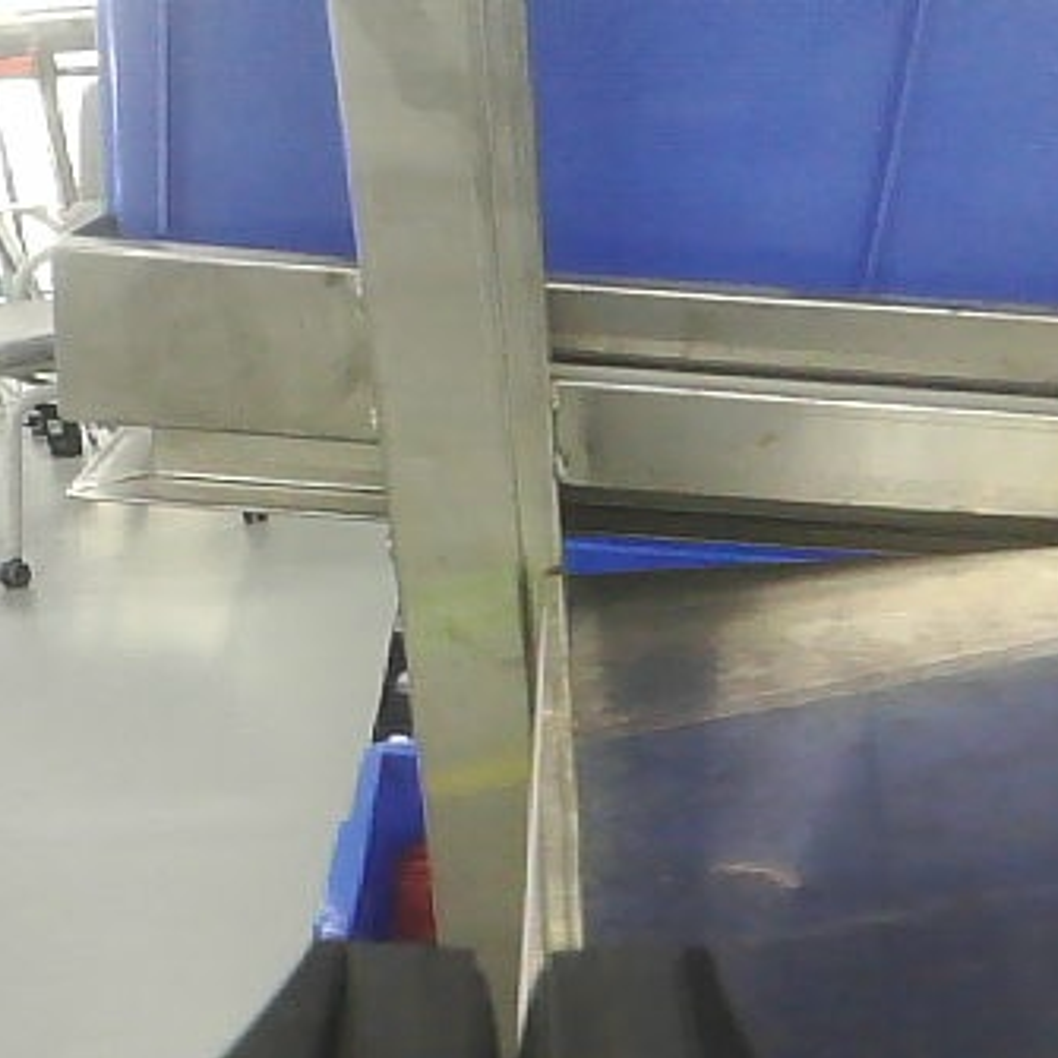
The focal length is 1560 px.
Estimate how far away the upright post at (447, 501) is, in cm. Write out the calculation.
True size ≈ 6.1 cm
Edges: (389, 506), (553, 493)
Apparent size = √((553 − 389)² + (506 − 493)²) = 165 px
Distance from the camera = focal length × true size ÷ apparent size = 1560 × 6.1 ÷ 165 = 57.7 cm
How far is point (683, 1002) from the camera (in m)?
0.100
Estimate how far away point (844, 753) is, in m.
0.451
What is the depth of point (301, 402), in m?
0.604
